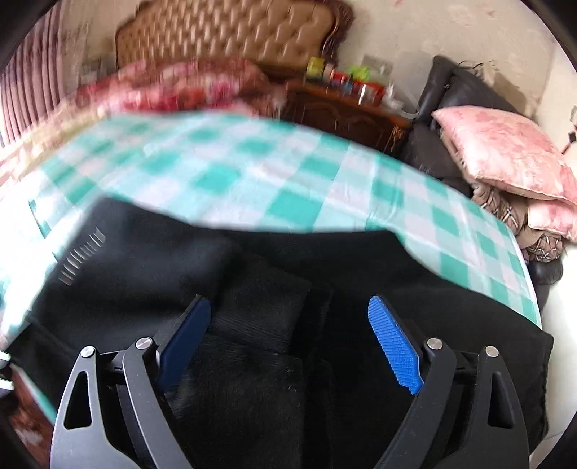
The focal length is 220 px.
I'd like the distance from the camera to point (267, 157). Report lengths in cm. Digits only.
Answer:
33.3
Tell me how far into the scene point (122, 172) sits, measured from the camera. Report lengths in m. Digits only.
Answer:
0.276
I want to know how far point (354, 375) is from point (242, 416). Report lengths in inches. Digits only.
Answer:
3.3
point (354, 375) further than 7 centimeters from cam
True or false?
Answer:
true
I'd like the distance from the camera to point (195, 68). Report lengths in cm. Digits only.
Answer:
87.0
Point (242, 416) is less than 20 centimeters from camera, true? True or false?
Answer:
true
